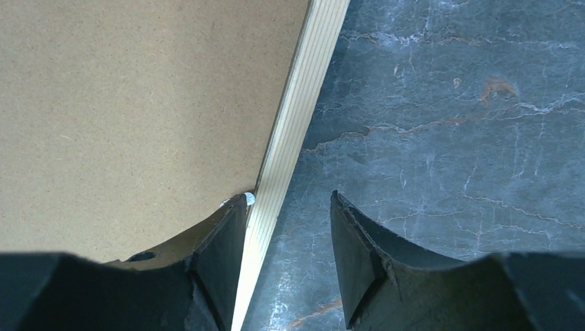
- please estimate depth for pixel <14, 121>
Report lengths in m.
- 0.157 m
- Distance of pixel <464, 81> relative to pixel <14, 121>? Report lengths in m.
- 0.238 m
- Please report the distance between the lens and pixel <316, 55>. Report lengths in m.
- 0.136 m
- From the camera, how far is pixel <509, 214>? Report lengths in m.
- 0.181 m
- what is distance of pixel <383, 72> to the camera
Report lengths in m.
- 0.154 m
- what depth is pixel <464, 81> at
Report lengths in m.
- 0.154 m
- I want to know how far pixel <398, 245> is from the camera. Report lengths in m.
- 0.083 m
